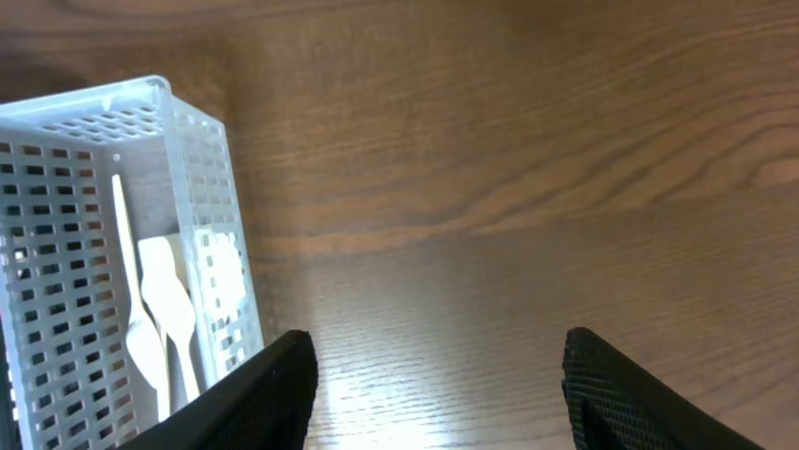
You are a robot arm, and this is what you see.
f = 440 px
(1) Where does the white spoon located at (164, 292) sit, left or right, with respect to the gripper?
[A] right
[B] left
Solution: [B]
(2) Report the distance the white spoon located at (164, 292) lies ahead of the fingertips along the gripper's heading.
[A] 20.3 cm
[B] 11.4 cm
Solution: [A]
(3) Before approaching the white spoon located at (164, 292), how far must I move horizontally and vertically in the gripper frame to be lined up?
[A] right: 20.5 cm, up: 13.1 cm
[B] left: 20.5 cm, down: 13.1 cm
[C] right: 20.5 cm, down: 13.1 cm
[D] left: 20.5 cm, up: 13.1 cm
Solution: [B]
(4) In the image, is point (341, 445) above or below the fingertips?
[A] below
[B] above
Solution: [A]
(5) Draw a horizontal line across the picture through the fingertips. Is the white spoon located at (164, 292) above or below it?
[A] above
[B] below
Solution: [A]
